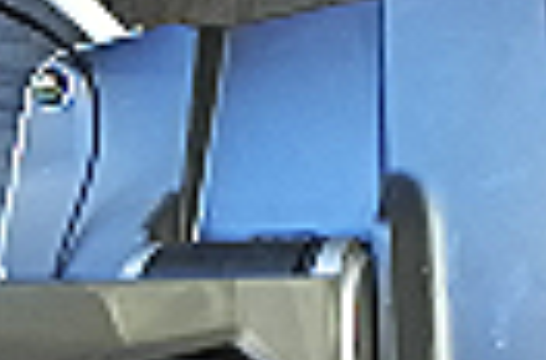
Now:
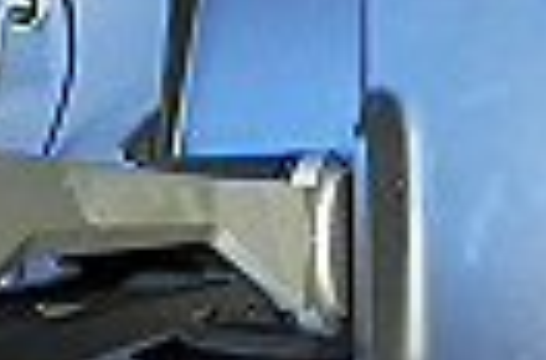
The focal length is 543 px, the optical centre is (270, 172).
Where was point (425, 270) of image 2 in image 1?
[452, 359]
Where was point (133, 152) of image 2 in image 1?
[157, 232]
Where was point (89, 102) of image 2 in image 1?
[114, 178]
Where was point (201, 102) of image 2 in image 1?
[222, 180]
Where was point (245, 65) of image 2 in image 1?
[265, 145]
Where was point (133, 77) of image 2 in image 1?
[156, 157]
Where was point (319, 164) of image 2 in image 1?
[343, 249]
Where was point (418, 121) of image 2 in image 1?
[439, 205]
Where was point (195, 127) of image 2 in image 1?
[215, 206]
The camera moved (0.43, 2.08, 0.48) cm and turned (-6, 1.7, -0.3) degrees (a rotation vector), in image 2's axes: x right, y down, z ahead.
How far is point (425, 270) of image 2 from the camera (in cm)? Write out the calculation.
Match in image 1: (452, 359)
Lens distortion: small
Corrected for the turn = (452, 359) rotated by (6, -1.7, 0.3) degrees = (428, 297)
Shift in y = 297 - 270 = 27 px
Pixels from centre = 297 - 172 = 125 px
Depth = (focal length * move down - pixels from centre * move ahead) / shift = (543 * 2.08 - 125 * 0.48) / 27 = (1129.44 - 60) / 27 = 1069.44 / 27 = 39.6 cm
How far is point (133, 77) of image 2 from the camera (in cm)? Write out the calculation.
Match in image 1: (156, 157)
Lens distortion: small
Corrected for the turn = (156, 157) rotated by (6, -1.7, 0.3) degrees = (138, 99)
Shift in y = 99 - 77 = 22 px
Pixels from centre = 99 - 172 = -73 px
Depth = (focal length * move down - pixels from centre * move ahead) / shift = (543 * 2.08 - (-73) * 0.48) / 22 = (1129.44 - (-35.04)) / 22 = 1164.48 / 22 = 52.9 cm
